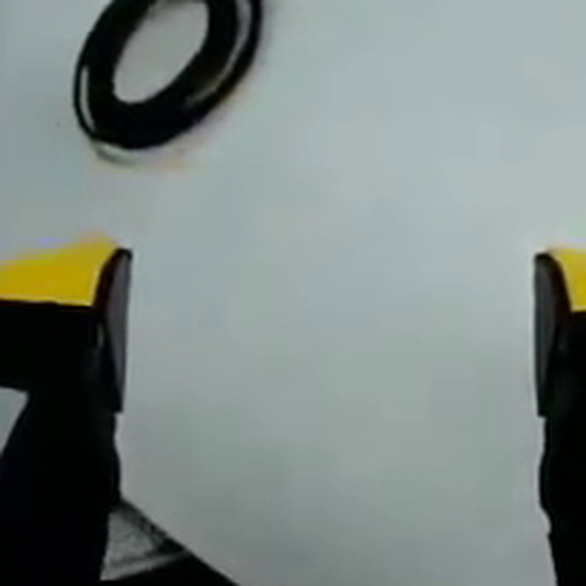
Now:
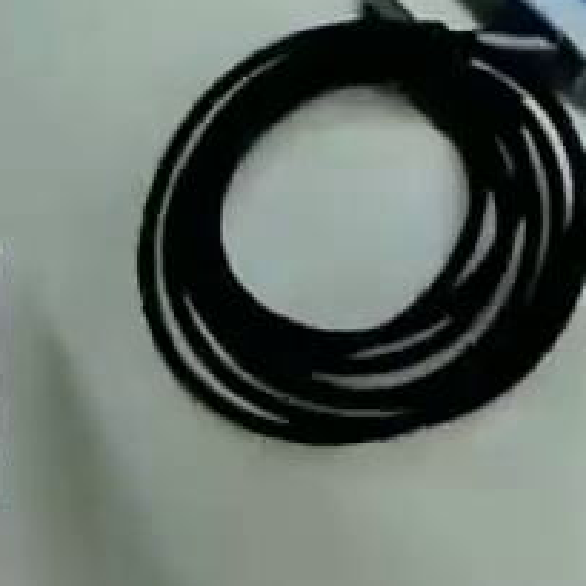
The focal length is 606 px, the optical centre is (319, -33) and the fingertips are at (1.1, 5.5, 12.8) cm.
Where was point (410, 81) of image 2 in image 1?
out of view
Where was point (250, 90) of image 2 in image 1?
[108, 19]
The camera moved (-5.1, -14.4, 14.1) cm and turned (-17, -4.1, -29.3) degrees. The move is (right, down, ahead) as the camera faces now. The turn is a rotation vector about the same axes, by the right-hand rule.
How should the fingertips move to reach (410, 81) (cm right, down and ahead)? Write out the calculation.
Match in image 1: out of view, so can't triangulate
Depth ≈ 15.9 cm
Right of the camera = (x − centre x) × depth / focal length = (410 − 319) × 15.9 / 606 = 2.4 cm
Down from the camera = (y − centre y) × depth / focal length = (81 − (-33)) × 15.9 / 606 = 3.0 cm
From the fingertips = (right, down, depth) − fingertips = (2.4, 3.0, 15.9) − (1.1, 5.5, 12.8) = (1.3, -2.5, 3.1) cm
If I closed now, would that point be between the fingertips? no
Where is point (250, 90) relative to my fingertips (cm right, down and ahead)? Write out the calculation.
Match in image 1: (108, 19)
Lens distortion: small
Corrected for the turn = (108, 19) rotated by (17, 4.1, 29.3) degrees = (194, -257)
Parallax in y = -257 − 90 = -347 px
Pixels from centre = -257 − (-33) = -224 px
Depth = (focal length × move down − pixels from centre × move ahead) / parallax = (606 × (-14.4) − (-224) × 14.1) / (-347) = (-8726.4 − (-3158.4)) / (-347) = -5568 / (-347) = 16.0 cm
Right of the camera = (x − centre x) × depth / focal length = (250 − 319) × 16.0 / 606 = -1.8 cm
Down from the camera = (y − centre y) × depth / focal length = (90 − (-33)) × 16.0 / 606 = 3.2 cm
From the fingertips = (right, down, depth) − fingertips = (-1.8, 3.2, 16.0) − (1.1, 5.5, 12.8) = (-2.9, -2.3, 3.2) cm
If I closed now, would that point be between the fingertips? no
